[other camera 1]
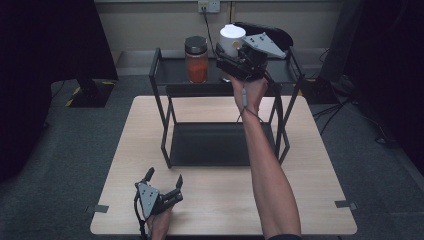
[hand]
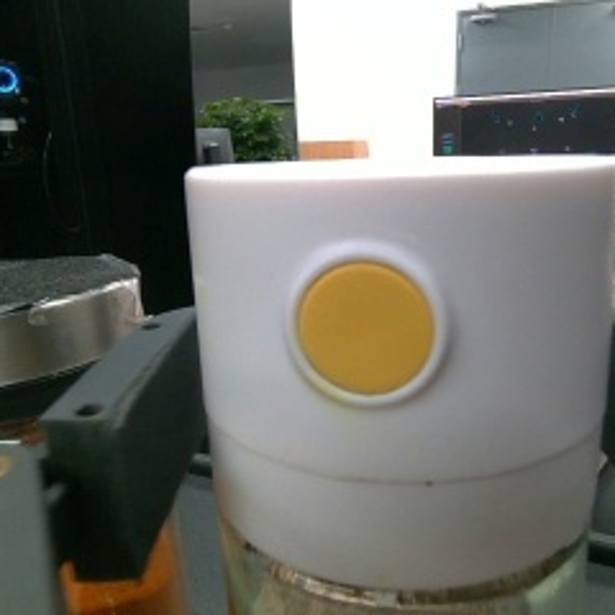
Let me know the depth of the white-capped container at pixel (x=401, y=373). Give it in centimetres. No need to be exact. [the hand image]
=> 6 cm.
